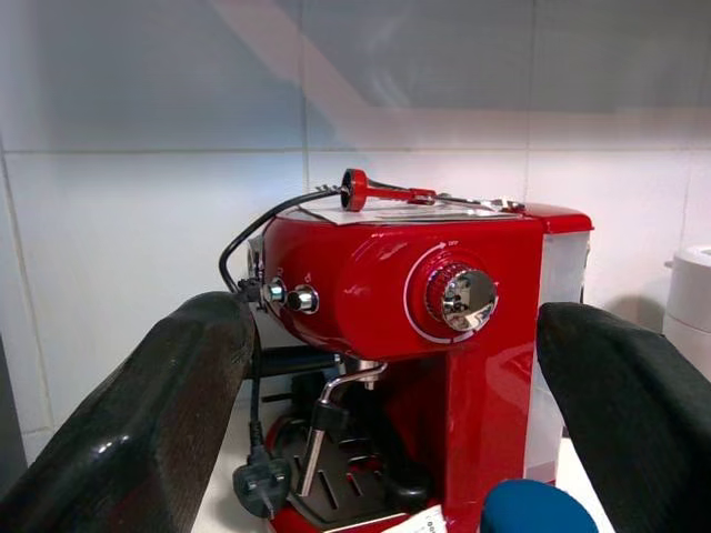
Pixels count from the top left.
Question: pixel (60, 319) further than 20 cm from cam
Write 1 for yes and 0 for no.
Answer: 1

Question: Quick one: depth of pixel (380, 343)?
Answer: 28.3 cm

Question: At what distance from the camera does pixel (38, 413) appear?
Answer: 42.9 cm

Question: what is distance between pixel (38, 413) and pixel (571, 307)
Answer: 50.2 cm

